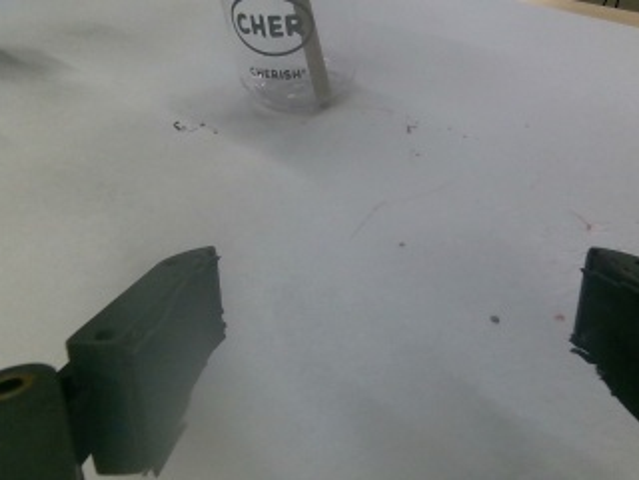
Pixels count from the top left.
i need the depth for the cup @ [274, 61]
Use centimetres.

roughly 22.9 centimetres

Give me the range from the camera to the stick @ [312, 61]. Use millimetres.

roughly 231 millimetres

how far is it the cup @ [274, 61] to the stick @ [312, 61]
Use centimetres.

roughly 2.0 centimetres

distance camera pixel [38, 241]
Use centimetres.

roughly 19.6 centimetres

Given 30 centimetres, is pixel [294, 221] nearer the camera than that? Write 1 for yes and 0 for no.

1

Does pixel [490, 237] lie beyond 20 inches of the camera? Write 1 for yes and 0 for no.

0

